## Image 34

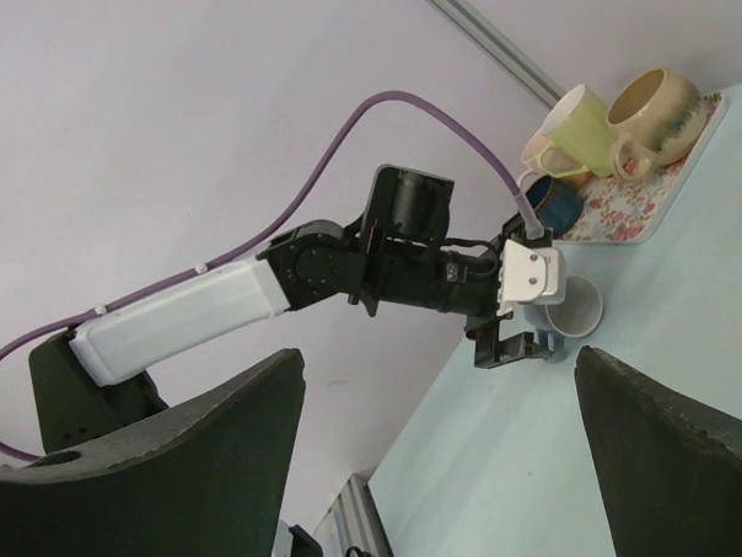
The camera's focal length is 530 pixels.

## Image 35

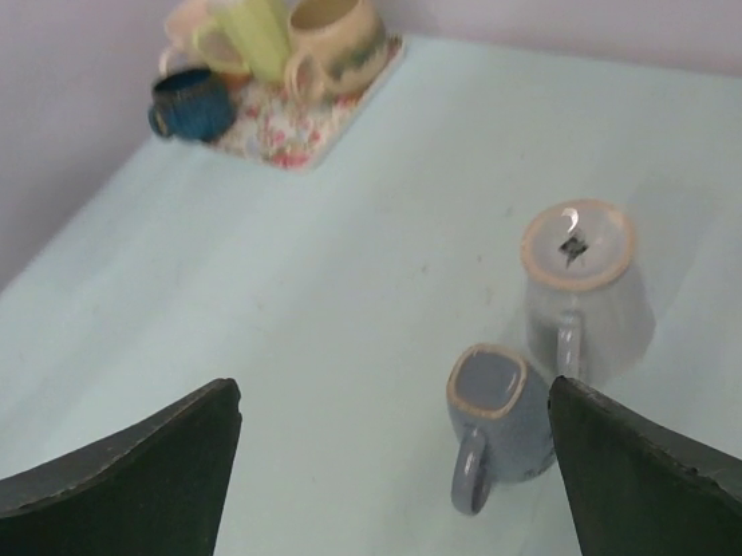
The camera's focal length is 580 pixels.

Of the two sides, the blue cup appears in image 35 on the left.
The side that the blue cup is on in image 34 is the right.
